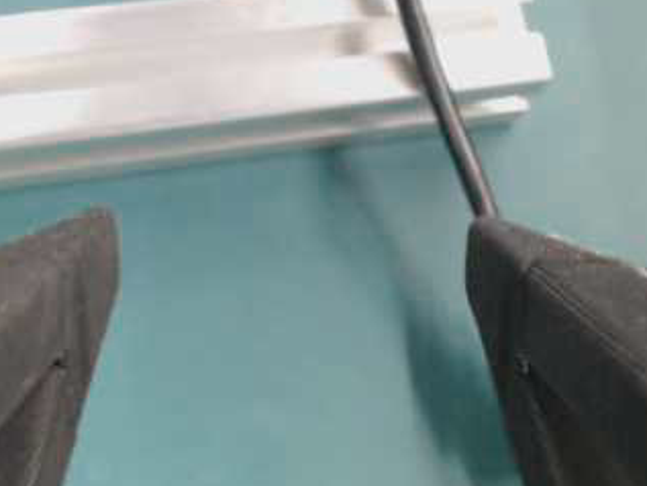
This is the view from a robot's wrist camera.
<question>So how far away from us is pixel (615, 472) in this picture (centimetres)?</question>
<answer>13.7</answer>
<question>Relative to the camera, is pixel (337, 262) nearer than pixel (533, 278)?</question>
<answer>no</answer>
<question>distance camera pixel (156, 123)
I need it in centimetres.</question>
<answer>27.5</answer>
<question>is pixel (315, 374) closer than 20 cm to the camera</question>
<answer>no</answer>
